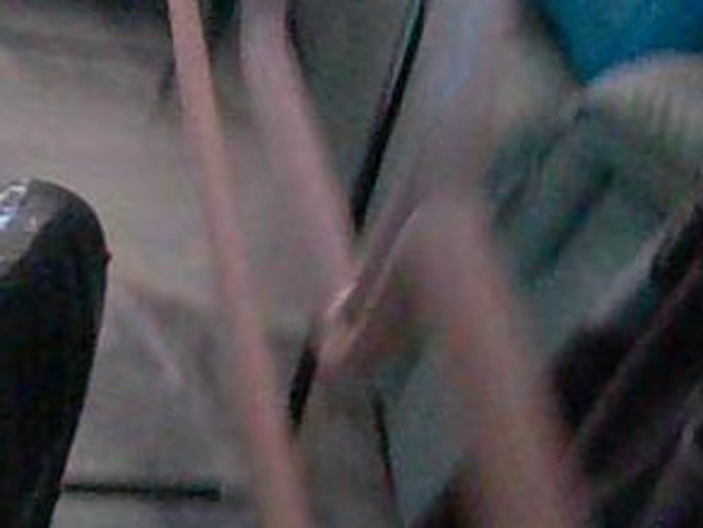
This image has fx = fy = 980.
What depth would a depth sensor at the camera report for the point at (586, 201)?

around 0.740 m

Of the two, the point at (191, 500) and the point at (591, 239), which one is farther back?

the point at (191, 500)

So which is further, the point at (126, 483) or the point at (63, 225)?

the point at (126, 483)

